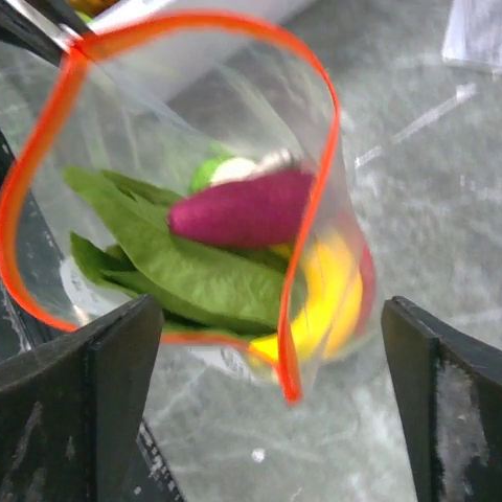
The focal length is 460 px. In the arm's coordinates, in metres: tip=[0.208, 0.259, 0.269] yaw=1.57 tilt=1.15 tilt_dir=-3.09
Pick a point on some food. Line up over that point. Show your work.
Food: pixel (244, 213)
Spot straight below the gripper: (300, 335)
Offset right in the picture ≈ -0.029 m
Offset up in the picture ≈ 0.067 m
Picture right, in the arm's axes = (cos(yaw), sin(yaw)) = (cos(1.57), sin(1.57)) = (0.001, 1.000)
Picture up, in the arm's axes = (-sin(yaw), cos(yaw)) = (-1.000, 0.001)
Move = offset right × picture right + offset up × picture up = -0.029 × (0.001, 1.000) + 0.067 × (-1.000, 0.001) = (-0.067, -0.029) m
Goal = tip + move = (0.208, 0.259) + (-0.067, -0.029) = (0.141, 0.230) m
Distance to move = √((-0.067)² + (-0.029)²) = 0.073 m
Already lined up (within 0.02 m)? 0.073 ≥ 0.02, so no
